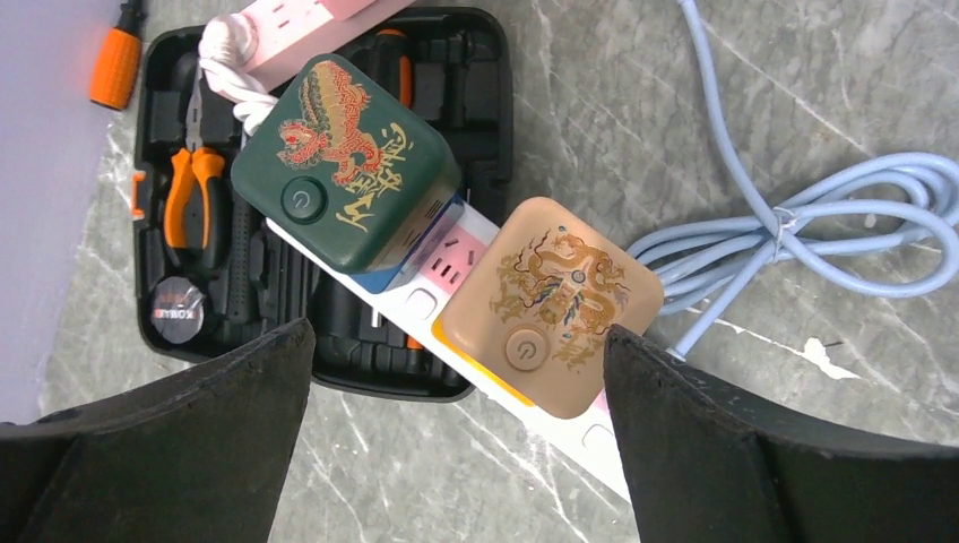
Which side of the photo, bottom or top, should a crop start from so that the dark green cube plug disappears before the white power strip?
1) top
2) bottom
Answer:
1
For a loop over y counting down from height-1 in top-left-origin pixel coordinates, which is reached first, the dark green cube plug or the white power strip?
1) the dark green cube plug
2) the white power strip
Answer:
2
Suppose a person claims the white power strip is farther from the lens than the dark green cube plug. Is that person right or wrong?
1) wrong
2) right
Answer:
2
